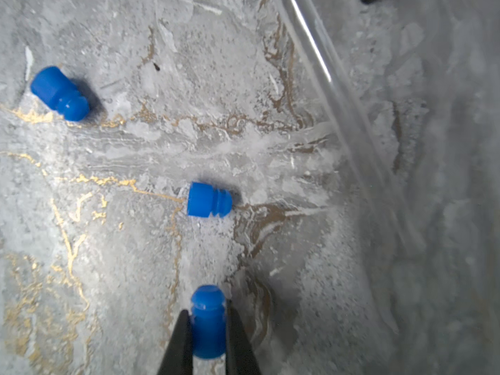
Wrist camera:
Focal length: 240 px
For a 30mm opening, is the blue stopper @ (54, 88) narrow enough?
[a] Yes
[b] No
a
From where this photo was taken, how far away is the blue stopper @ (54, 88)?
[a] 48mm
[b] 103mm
b
